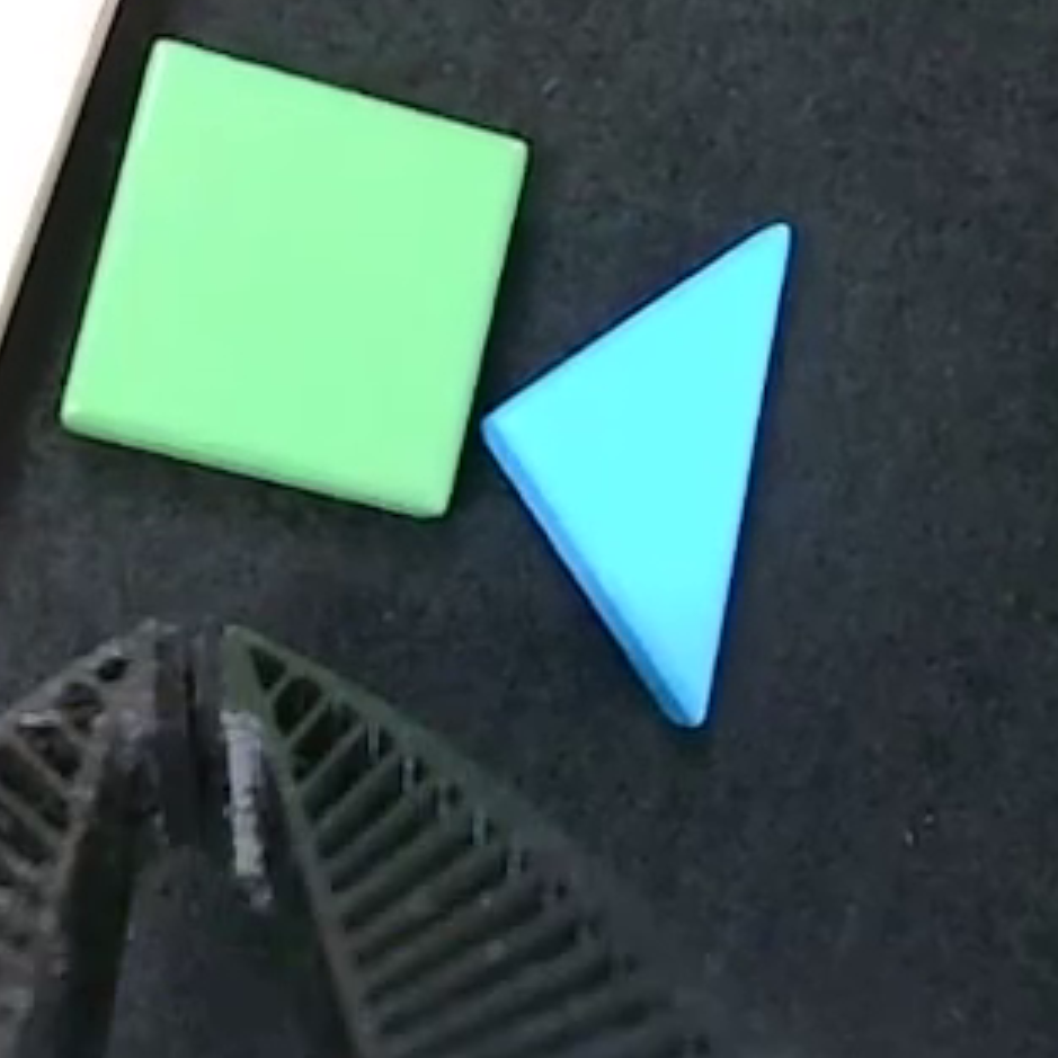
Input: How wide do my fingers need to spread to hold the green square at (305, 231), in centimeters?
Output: 3.6
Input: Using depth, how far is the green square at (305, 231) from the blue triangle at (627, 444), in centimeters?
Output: 3.7
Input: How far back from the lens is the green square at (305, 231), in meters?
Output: 0.143
